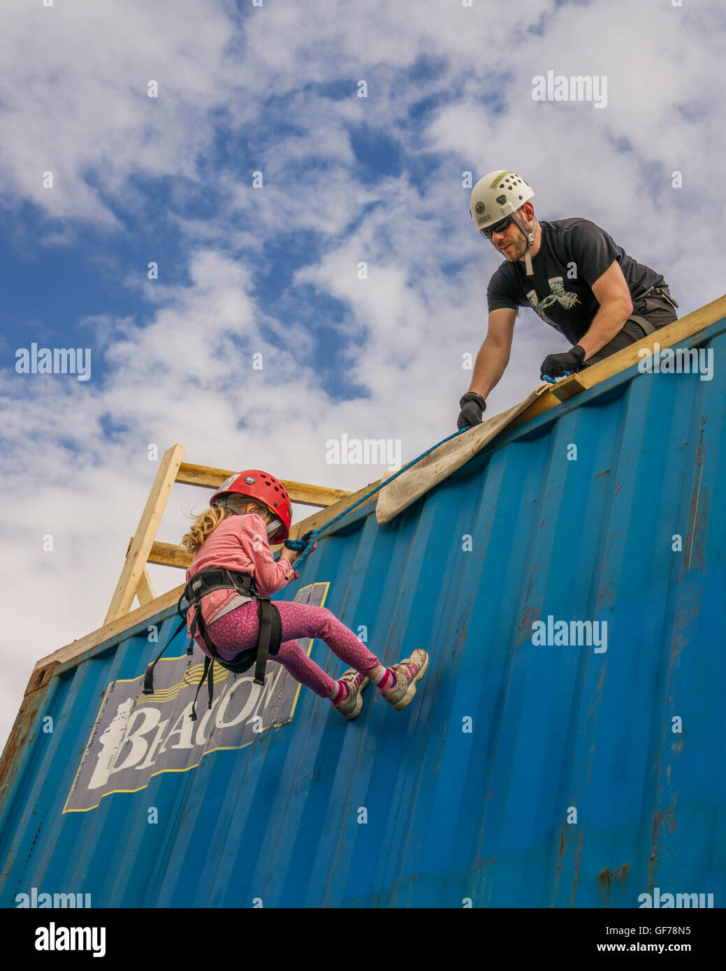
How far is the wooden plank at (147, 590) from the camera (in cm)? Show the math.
Edges: (142, 572), (152, 600)
True size ≈ 25.0 cm
Size in the image = sqrt((152 - 142)^2 + (600 - 572)^2) = 30 px
Focal length ≈ 920 px
Distance = focal length * true size / size in the image = 920 * 25.0 / 30 = 766.7 cm
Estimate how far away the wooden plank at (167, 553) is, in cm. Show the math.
Edges: (150, 551), (192, 559)
True size ≈ 35.9 cm
Size in the image = sqrt((192 - 150)^2 + (559 - 551)^2) = 43 px
Distance = focal length * true size / size in the image = 920 * 35.9 / 43 = 768.1 cm
